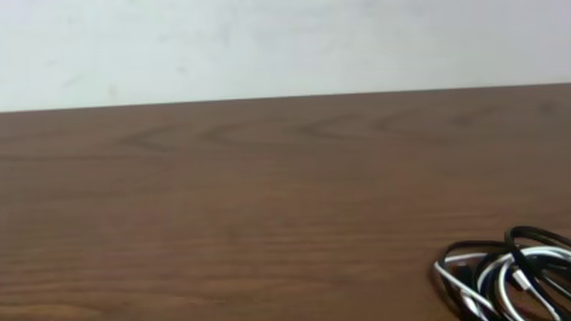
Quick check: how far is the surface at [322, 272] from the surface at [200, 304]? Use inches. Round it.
~4 inches.
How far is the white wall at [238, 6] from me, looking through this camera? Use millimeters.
~563 millimeters.
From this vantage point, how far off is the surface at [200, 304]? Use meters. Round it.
~0.31 meters.
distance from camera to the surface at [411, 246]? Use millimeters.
~369 millimeters.
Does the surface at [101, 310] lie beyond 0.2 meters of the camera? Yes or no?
Yes.
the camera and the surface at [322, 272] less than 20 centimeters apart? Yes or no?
No.
